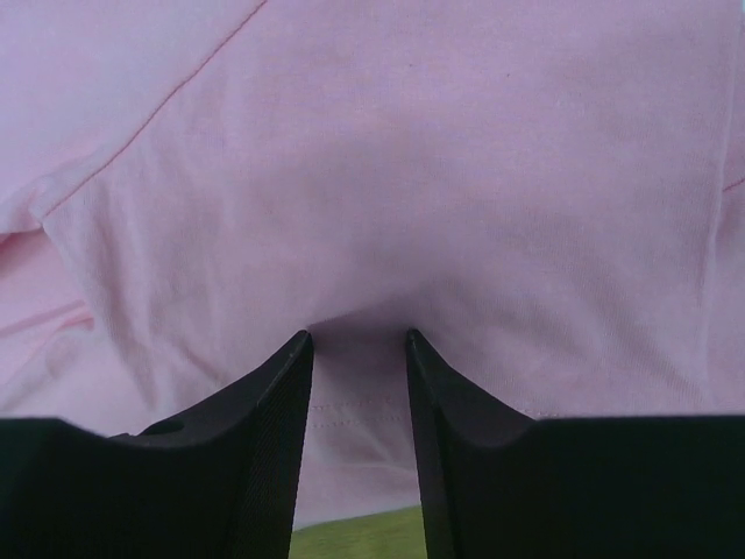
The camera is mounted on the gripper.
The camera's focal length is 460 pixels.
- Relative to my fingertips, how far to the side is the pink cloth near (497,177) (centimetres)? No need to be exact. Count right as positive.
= 4
